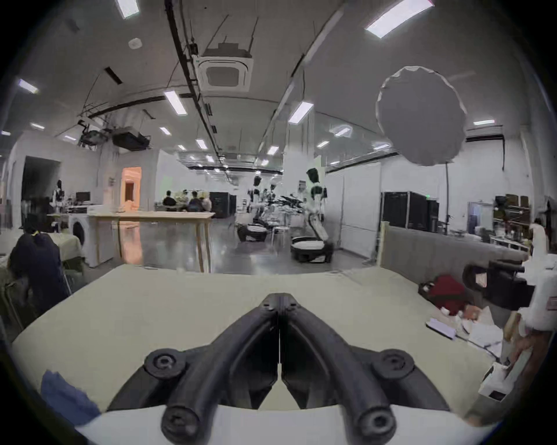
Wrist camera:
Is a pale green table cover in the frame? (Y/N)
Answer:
Y
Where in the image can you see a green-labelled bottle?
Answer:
I don't see a green-labelled bottle.
